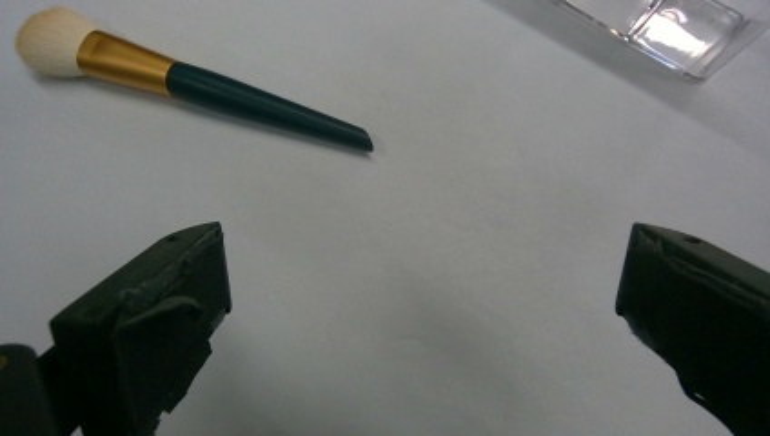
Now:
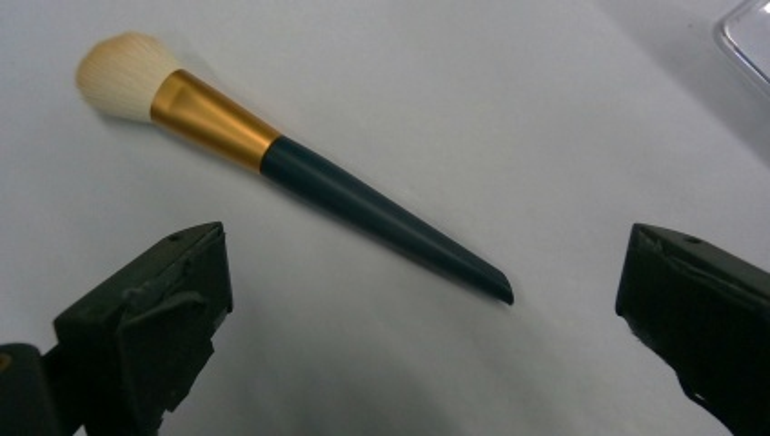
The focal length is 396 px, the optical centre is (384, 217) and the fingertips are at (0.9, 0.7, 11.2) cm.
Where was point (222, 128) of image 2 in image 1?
[133, 62]
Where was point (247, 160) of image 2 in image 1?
[155, 82]
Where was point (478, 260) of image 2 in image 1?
[344, 123]
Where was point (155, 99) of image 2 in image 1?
[78, 52]
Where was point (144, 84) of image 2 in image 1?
[69, 40]
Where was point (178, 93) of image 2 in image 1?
[97, 44]
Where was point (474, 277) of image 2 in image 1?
[342, 135]
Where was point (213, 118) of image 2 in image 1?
[125, 57]
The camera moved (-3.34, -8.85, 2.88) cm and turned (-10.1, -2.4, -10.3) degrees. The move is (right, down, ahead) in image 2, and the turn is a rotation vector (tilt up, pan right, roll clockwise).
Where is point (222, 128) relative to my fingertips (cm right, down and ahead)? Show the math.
Match in image 1: (133, 62)
Lens distortion: small
With the camera's turn undone = (133, 62) rotated by (10.1, 2.4, 10.3) degrees = (172, -66)
Shift in y = -66 - 128 = -194 px
Pixels from centre = -66 - 217 = -283 px
Depth = (focal length × move down - pixels from centre × move ahead) / shift = (396 × (-8.85) - (-283) × 2.88) / (-194) = (-3504.6 - (-815.04)) / (-194) = -2689.56 / (-194) = 13.9 cm
Right of the camera = (x - centre x) × depth / focal length = (222 - 384) × 13.9 / 396 = -5.7 cm
Down from the camera = (y - centre y) × depth / focal length = (128 - 217) × 13.9 / 396 = -3.1 cm
From the fingertips = (right, down, depth) - fingertips = (-5.7, -3.1, 13.9) - (0.9, 0.7, 11.2) = (-6.6, -3.8, 2.7) cm
Between the fingers? no
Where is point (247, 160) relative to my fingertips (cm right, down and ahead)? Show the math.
Match in image 1: (155, 82)
Lens distortion: small
With the camera's turn undone = (155, 82) rotated by (10.1, 2.4, 10.3) degrees = (193, -39)
Shift in y = -39 - 160 = -199 px
Pixels from centre = -39 - 217 = -256 px
Depth = (focal length × move down - pixels from centre × move ahead) / shift = (396 × (-8.85) - (-256) × 2.88) / (-199) = (-3504.6 - (-737.28)) / (-199) = -2767.32 / (-199) = 13.9 cm
Right of the camera = (x - centre x) × depth / focal length = (247 - 384) × 13.9 / 396 = -4.8 cm
Down from the camera = (y - centre y) × depth / focal length = (160 - 217) × 13.9 / 396 = -2.0 cm
From the fingertips = (right, down, depth) - fingertips = (-4.8, -2.0, 13.9) - (0.9, 0.7, 11.2) = (-5.7, -2.7, 2.7) cm
Between the fingers? no
